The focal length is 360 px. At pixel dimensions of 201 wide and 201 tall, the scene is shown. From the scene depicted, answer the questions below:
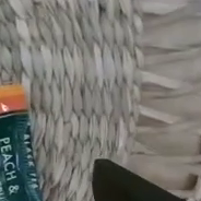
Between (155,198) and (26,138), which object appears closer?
(155,198)

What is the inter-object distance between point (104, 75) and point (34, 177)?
49mm

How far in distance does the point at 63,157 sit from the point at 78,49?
0.044 m

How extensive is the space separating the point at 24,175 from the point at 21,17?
6.0 cm

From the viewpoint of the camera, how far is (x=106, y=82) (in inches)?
5.76

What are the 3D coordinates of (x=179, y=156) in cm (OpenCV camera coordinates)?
(3.2, 2.4, 16.3)

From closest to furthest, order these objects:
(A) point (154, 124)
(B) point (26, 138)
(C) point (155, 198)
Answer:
1. (C) point (155, 198)
2. (B) point (26, 138)
3. (A) point (154, 124)

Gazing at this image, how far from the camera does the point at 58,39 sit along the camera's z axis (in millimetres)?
137

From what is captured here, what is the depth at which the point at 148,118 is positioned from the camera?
0.509 ft

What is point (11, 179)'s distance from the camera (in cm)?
13.2

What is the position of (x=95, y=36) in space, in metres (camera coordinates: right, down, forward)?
(-0.003, -0.025, 0.142)

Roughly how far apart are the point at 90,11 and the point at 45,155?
5.9 cm

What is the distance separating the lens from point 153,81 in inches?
6.01

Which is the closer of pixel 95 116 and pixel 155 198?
pixel 155 198

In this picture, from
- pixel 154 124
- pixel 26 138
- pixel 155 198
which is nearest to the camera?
pixel 155 198

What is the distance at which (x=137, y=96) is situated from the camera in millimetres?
152

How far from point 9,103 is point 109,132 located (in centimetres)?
4.4

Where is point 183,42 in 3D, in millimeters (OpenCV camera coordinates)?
(31, -23, 154)

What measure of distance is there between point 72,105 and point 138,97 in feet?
0.089

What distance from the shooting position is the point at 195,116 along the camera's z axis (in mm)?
162

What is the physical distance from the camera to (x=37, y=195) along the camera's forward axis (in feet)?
0.450

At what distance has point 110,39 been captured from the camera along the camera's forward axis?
144 mm
